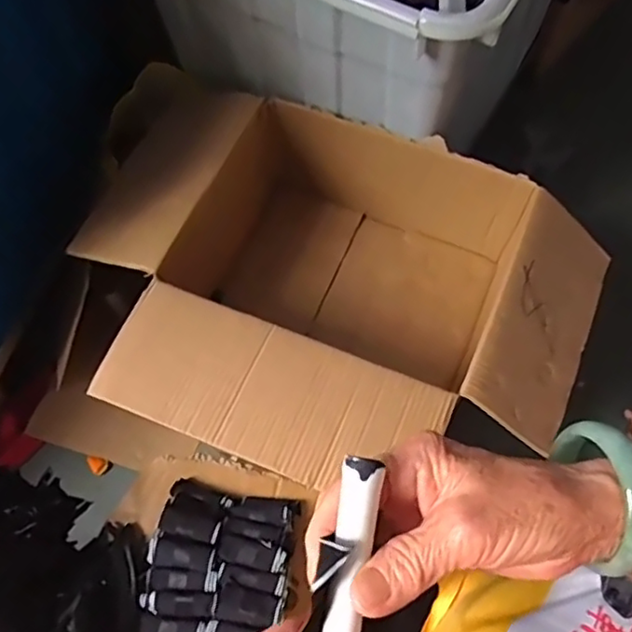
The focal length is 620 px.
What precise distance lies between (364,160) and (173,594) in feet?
2.432

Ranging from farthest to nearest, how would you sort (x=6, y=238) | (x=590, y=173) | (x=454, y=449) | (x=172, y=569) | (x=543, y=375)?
(x=590, y=173), (x=6, y=238), (x=543, y=375), (x=172, y=569), (x=454, y=449)

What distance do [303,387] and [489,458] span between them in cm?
55.1

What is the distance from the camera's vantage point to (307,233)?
3.711 ft

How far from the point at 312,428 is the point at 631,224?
3.792ft

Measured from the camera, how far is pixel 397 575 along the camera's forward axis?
0.796ft

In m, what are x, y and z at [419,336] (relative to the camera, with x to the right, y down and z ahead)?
(0.188, 0.038, 1.116)

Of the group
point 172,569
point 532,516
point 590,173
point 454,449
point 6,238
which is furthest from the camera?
point 590,173

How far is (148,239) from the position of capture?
93.7 centimetres

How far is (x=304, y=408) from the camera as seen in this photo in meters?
0.797

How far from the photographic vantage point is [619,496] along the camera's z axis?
25.3 centimetres

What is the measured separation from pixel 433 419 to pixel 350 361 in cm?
13.3

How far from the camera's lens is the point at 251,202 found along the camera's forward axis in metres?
1.086

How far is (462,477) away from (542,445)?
2.188ft

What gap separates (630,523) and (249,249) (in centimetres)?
90.1

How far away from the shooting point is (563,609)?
13.27 inches

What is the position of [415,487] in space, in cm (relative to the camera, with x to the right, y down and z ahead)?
(4.4, 7.5, 26.6)

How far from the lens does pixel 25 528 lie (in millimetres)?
695

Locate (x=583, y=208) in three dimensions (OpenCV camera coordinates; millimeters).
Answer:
(681, -273, 1558)

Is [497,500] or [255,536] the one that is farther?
[255,536]

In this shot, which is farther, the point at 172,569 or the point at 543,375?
the point at 543,375

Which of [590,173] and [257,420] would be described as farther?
[590,173]

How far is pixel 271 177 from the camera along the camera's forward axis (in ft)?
3.592
